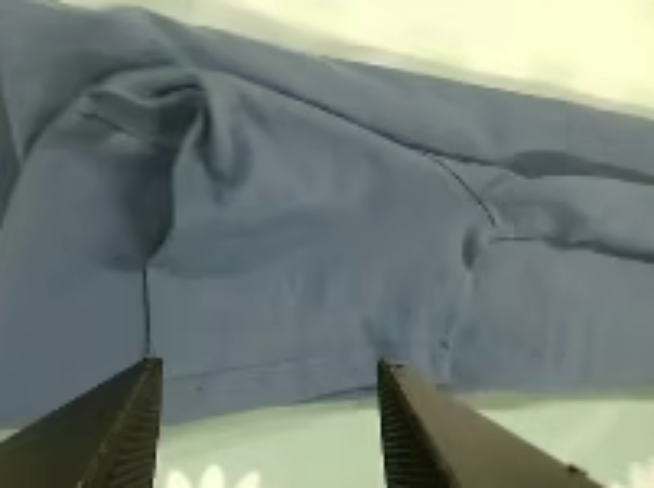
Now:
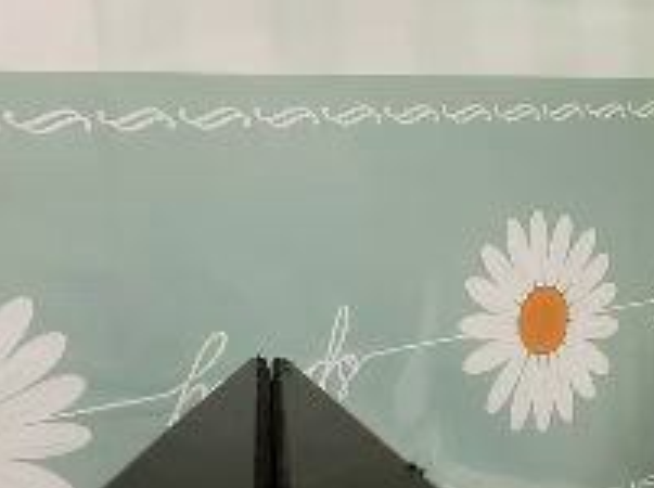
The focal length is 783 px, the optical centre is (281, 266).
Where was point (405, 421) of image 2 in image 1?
out of view
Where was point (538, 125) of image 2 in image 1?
out of view
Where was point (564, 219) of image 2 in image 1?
out of view
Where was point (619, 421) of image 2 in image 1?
out of view
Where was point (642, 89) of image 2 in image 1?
out of view
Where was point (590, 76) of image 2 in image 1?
out of view
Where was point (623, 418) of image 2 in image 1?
out of view
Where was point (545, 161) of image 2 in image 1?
out of view
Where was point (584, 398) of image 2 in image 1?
out of view
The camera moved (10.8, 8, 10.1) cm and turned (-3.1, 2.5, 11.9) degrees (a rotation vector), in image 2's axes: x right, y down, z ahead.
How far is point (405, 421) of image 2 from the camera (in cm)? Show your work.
In image 1: out of view, so can't triangulate
Depth by eye ≈ 39.4 cm
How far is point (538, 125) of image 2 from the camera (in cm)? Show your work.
In image 1: out of view, so can't triangulate
Depth by eye ≈ 42.8 cm
